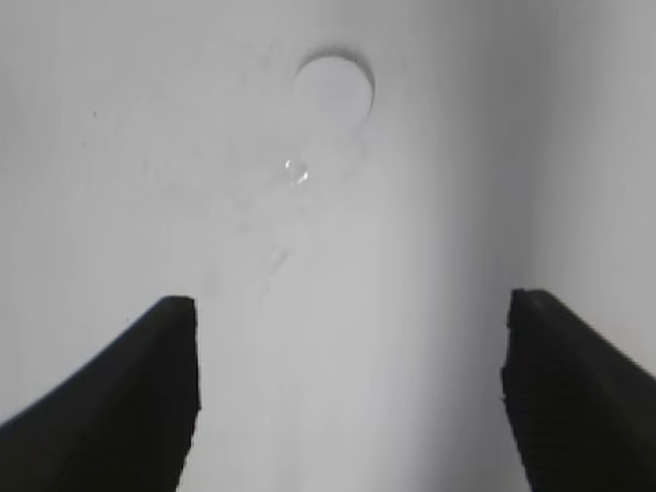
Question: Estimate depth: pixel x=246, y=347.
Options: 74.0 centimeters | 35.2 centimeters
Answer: 35.2 centimeters

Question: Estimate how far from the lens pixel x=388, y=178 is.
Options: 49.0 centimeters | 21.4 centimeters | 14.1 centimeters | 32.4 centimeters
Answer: 32.4 centimeters

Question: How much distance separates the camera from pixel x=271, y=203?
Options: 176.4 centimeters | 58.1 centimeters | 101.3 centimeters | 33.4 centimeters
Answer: 33.4 centimeters

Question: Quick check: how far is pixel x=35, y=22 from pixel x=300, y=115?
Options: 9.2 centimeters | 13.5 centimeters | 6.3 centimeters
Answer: 13.5 centimeters

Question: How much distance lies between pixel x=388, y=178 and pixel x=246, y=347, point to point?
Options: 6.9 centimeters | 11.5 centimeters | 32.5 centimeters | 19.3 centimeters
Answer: 11.5 centimeters

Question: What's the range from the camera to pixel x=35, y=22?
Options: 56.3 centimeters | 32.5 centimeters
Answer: 32.5 centimeters

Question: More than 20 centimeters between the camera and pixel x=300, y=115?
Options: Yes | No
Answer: Yes

